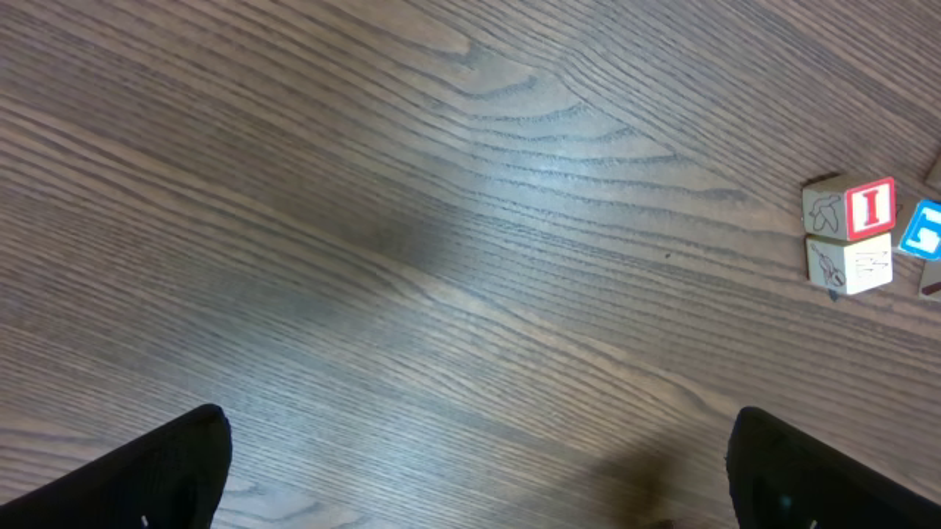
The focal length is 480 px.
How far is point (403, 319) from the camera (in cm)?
27.6
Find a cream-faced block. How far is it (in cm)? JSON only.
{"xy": [847, 265], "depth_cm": 27.3}
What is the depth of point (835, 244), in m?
0.276
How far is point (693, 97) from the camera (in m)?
0.270
